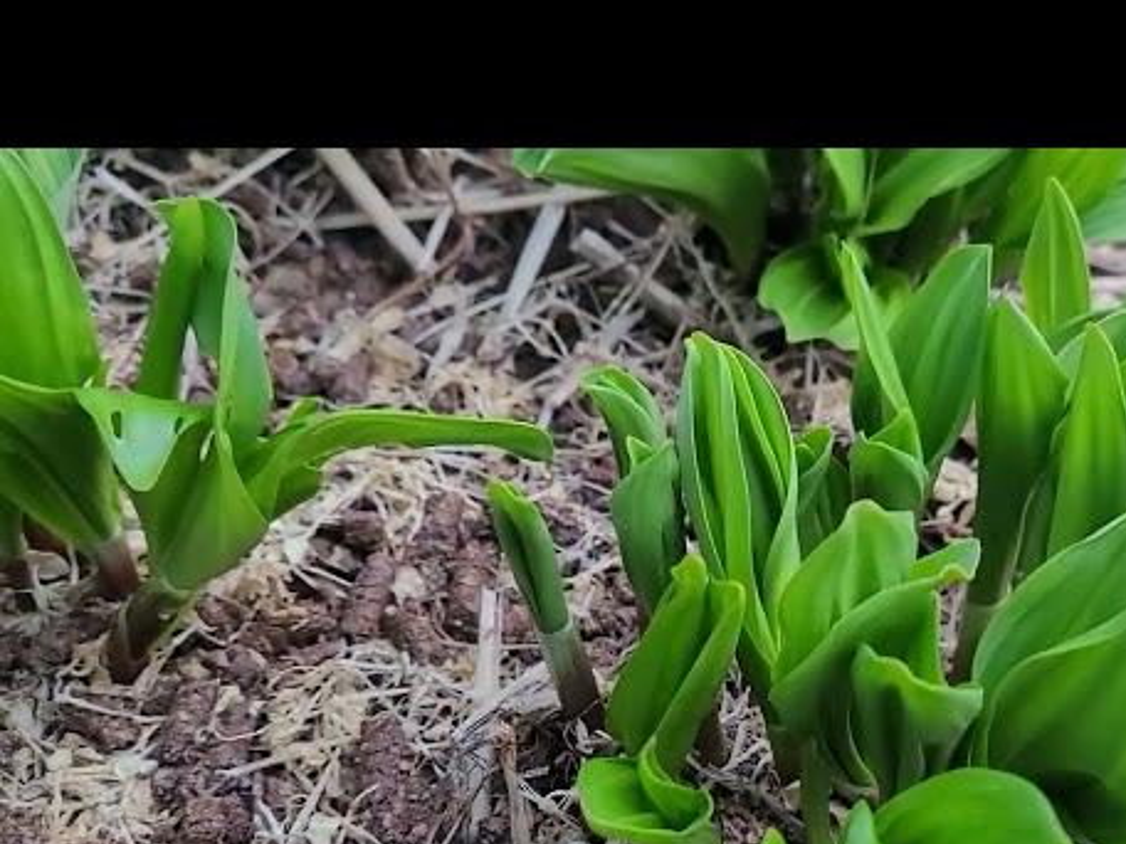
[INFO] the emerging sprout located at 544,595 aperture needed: 11 mm.
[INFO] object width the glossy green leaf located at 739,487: 33 mm.
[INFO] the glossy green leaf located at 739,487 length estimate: 101 mm.
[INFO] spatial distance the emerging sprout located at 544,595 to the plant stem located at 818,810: 102 mm.
